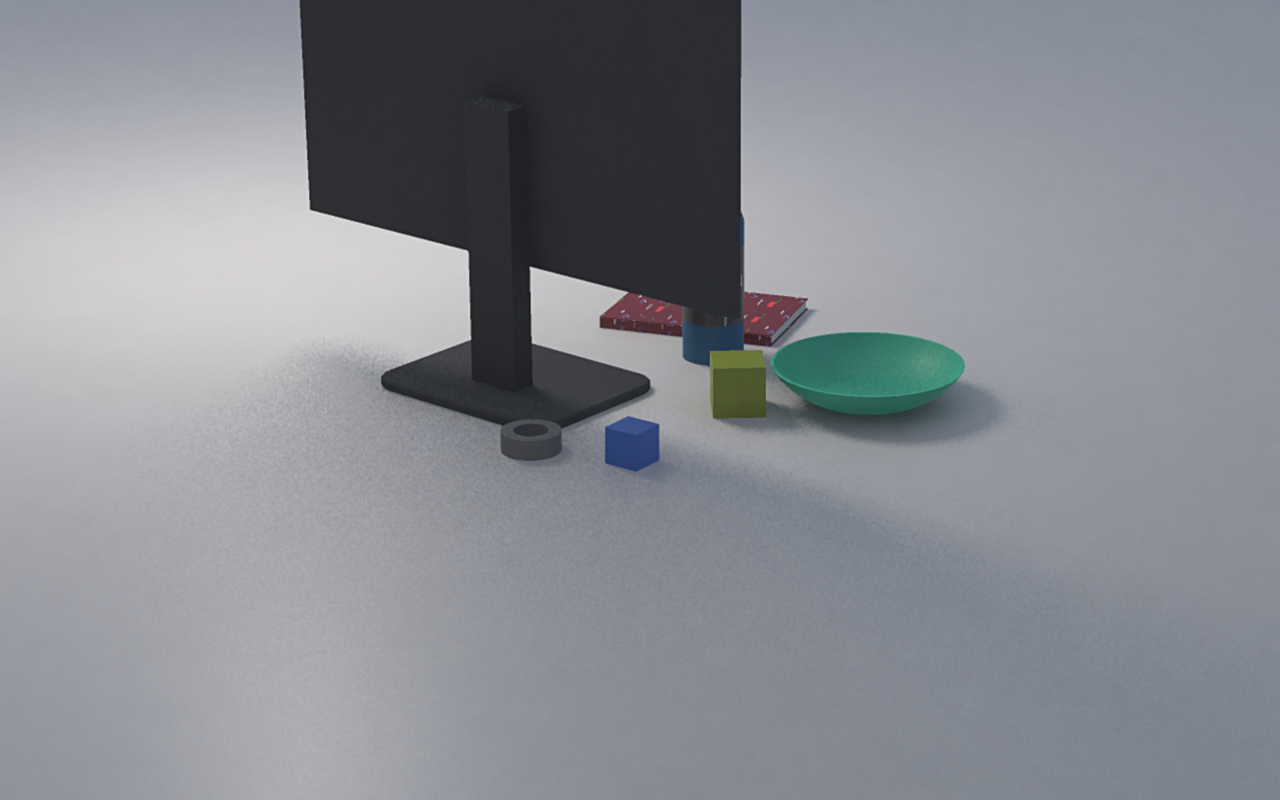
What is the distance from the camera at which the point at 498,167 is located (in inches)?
105.23

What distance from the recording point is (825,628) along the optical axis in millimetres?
2265

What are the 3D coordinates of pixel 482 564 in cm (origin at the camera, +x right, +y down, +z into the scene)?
(-12.8, 13.4, 238.7)

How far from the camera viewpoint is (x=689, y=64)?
252.5 centimetres

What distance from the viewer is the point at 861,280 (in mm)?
3080

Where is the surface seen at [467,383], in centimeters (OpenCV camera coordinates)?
(-16.3, -1.6, 276.3)

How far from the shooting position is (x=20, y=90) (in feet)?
12.701

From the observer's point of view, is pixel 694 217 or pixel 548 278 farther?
pixel 548 278

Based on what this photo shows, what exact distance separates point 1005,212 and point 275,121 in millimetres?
973

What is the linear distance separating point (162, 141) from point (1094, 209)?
3.781 feet

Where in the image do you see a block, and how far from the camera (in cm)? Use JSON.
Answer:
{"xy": [738, 384], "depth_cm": 268.7}

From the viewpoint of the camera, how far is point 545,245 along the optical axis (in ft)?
8.853

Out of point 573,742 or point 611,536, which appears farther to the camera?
point 611,536

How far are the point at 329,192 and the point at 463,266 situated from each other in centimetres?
29.5

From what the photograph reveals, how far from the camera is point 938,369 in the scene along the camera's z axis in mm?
2760

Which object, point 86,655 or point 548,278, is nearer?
point 86,655

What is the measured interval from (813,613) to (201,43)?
81.96 inches

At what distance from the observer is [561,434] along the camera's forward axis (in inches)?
103.24
